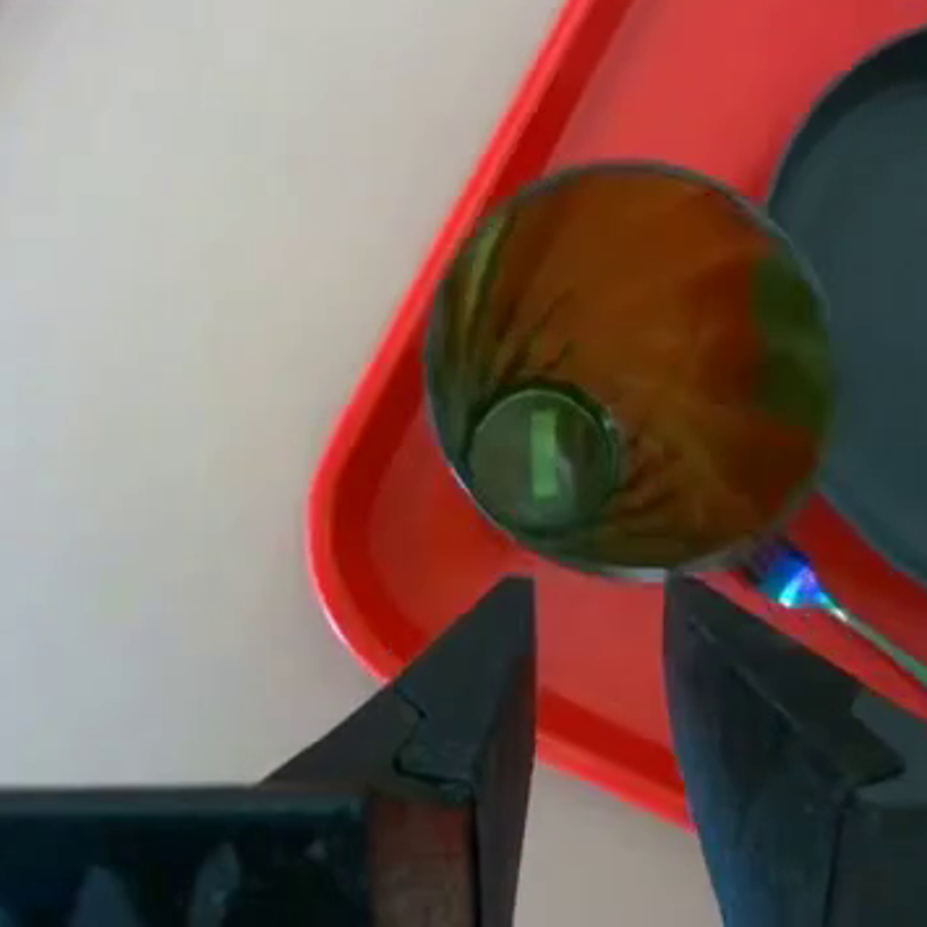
Query: What's the approach distance from the fingertips to the tray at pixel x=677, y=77? [millimetres] Spell it out.
Result: Two hundred sixty-six millimetres.
Query: Where do I need to move, side to side and up and down, to be pointing at the tray? [millimetres] Spell it out.
Result: Forty-eight millimetres to the right, then eighty-seven millimetres up.
